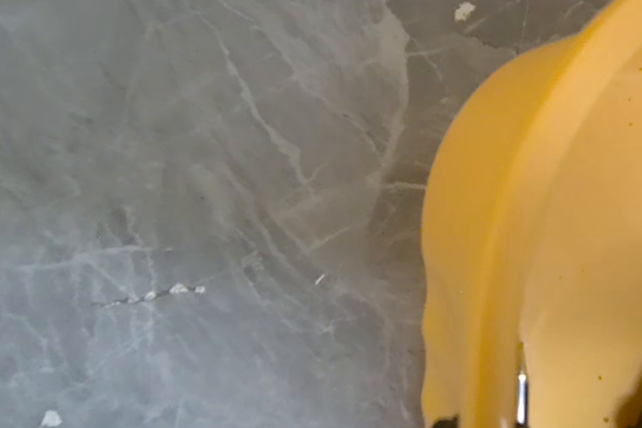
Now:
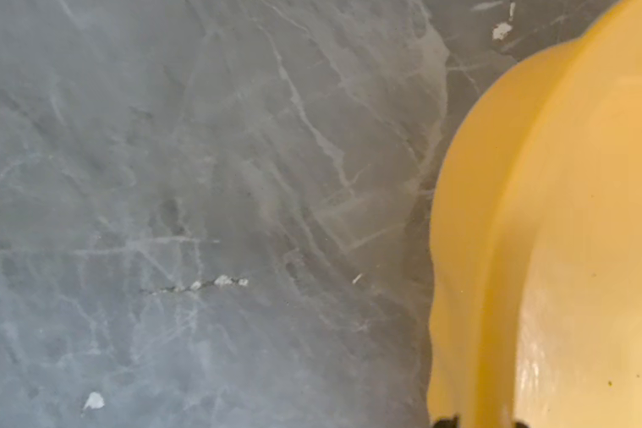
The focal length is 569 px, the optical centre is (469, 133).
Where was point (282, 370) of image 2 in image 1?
[245, 376]
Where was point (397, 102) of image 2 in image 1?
[355, 93]
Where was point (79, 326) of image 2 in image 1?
[30, 343]
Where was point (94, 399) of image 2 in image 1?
[50, 417]
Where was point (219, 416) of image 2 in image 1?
[182, 427]
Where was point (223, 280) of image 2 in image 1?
[179, 288]
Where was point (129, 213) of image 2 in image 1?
[75, 225]
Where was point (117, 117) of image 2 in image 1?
[56, 125]
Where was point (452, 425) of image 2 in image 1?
on the gripper
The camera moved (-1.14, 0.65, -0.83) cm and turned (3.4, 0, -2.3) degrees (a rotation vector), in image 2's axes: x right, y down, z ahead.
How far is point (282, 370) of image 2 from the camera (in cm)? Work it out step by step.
In image 1: (245, 376)
Lens distortion: small, but non-square pixels can throw off triangulation
Depth by eye ≈ 16.1 cm
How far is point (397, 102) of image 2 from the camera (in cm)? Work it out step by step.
In image 1: (355, 93)
Lens distortion: small
Corrected for the turn = (355, 93) rotated by (-3.4, 0, 2.3) degrees = (356, 122)
Disparity in x = 356 − 397 = -41 px
Pixels from centre = 356 − 469 = -113 px
Depth = (focal length × move right − pixels from centre × move ahead) / disparity = (569 × (-1.14) − (-113) × (-0.83)) / (-41) = (-648.66 − 93.79) / (-41) = -742.45 / (-41) = 18.1 cm
